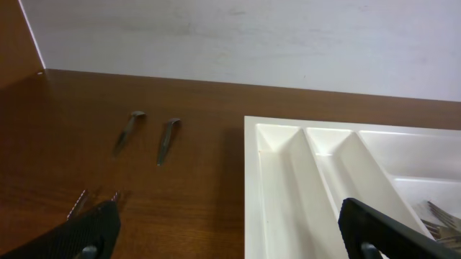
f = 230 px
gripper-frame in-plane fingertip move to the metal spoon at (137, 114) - left by 0.184m / down by 0.100m
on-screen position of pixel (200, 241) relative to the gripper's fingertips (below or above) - below
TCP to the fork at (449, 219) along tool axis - 0.138m
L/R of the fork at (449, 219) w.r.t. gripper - right
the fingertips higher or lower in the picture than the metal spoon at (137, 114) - lower
